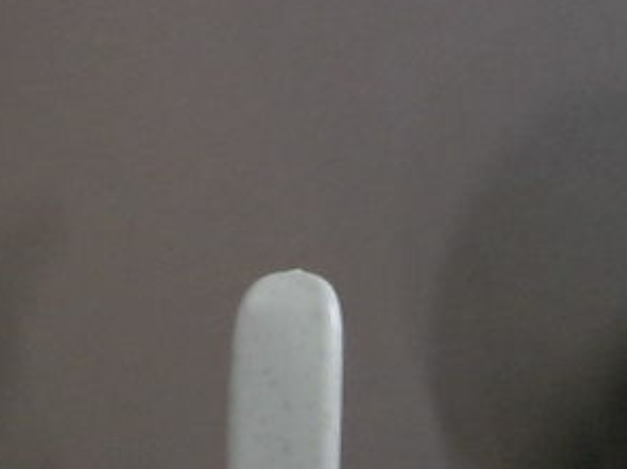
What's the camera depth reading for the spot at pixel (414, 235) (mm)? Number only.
243
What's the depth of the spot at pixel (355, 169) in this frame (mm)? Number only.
240
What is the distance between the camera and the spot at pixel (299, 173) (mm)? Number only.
236
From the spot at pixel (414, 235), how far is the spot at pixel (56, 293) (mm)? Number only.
86
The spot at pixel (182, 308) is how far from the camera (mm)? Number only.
225
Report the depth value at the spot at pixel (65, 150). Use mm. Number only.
219
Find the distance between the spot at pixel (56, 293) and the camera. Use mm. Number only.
217
